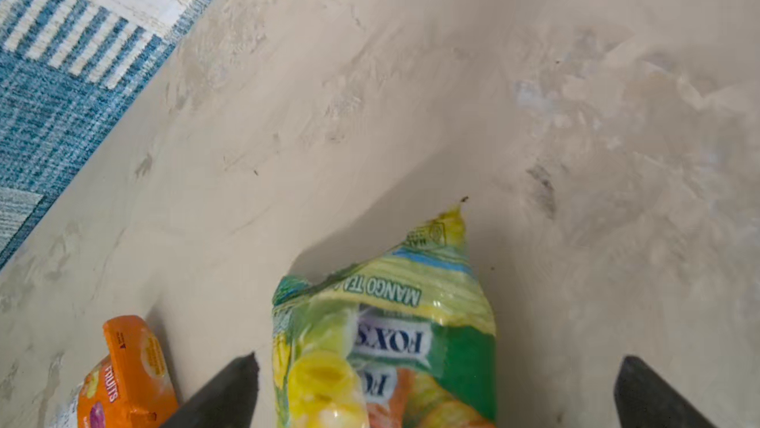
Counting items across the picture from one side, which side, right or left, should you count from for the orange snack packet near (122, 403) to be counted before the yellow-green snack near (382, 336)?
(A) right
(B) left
(B)
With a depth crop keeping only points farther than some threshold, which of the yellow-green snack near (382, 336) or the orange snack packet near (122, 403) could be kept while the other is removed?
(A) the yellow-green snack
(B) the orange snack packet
(B)
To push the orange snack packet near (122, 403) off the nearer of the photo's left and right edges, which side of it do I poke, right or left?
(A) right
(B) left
(A)
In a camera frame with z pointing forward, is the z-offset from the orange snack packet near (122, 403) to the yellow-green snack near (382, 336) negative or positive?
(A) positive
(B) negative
(B)
